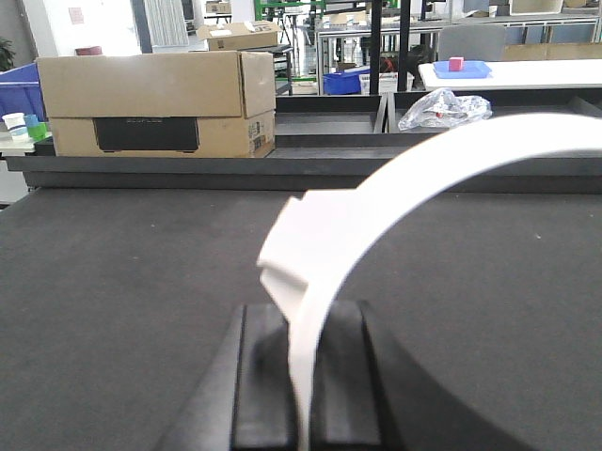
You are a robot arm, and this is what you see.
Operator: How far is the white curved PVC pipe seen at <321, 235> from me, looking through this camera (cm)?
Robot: Approx. 10.1 cm.
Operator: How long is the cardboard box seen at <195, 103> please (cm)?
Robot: Approx. 51.3 cm.
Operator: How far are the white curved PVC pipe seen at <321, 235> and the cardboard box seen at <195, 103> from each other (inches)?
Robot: Approx. 37.1 in.
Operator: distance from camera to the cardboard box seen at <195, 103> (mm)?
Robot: Approx. 986 mm.
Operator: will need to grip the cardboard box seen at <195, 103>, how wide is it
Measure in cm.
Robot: Approx. 22.2 cm.
